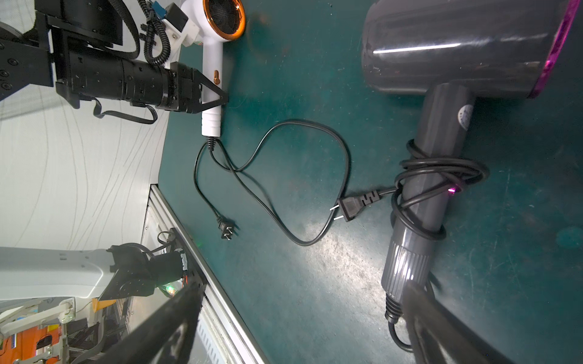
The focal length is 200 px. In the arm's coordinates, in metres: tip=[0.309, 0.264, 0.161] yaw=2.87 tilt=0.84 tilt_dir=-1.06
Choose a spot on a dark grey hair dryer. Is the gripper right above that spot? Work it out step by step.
Dark grey hair dryer: pixel (448, 47)
Spot straight below the gripper: (389, 242)
Offset right in the picture ≈ 0.059 m
Offset up in the picture ≈ 0.137 m
Picture right, in the arm's axes = (cos(yaw), sin(yaw)) = (cos(2.87), sin(2.87)) = (-0.963, 0.268)
Picture up, in the arm's axes = (-sin(yaw), cos(yaw)) = (-0.268, -0.963)
Move = offset right × picture right + offset up × picture up = 0.059 × (-0.963, 0.268) + 0.137 × (-0.268, -0.963) = (-0.094, -0.116) m
Target = tip + move = (0.309, 0.264) + (-0.094, -0.116) = (0.215, 0.148) m
Distance to move = √((-0.094)² + (-0.116)²) = 0.149 m
Lined up (within 0.02 m)? 0.149 ≥ 0.02, so no
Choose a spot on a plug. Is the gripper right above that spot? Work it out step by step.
Plug: pixel (226, 231)
Spot straight below the gripper: (389, 242)
Offset right in the picture ≈ -0.285 m
Offset up in the picture ≈ -0.017 m (as if seen from straight overhead; perspective puts the point's pixel above the landing spot)
Picture right, in the arm's axes = (cos(yaw), sin(yaw)) = (cos(2.87), sin(2.87)) = (-0.963, 0.268)
Picture up, in the arm's axes = (-sin(yaw), cos(yaw)) = (-0.268, -0.963)
Move = offset right × picture right + offset up × picture up = -0.285 × (-0.963, 0.268) + (-0.017) × (-0.268, -0.963) = (0.279, -0.060) m
Target = tip + move = (0.309, 0.264) + (0.279, -0.060) = (0.588, 0.204) m
Distance to move = √(0.279² + (-0.060)²) = 0.285 m
Lined up (within 0.02 m)? 0.285 ≥ 0.02, so no
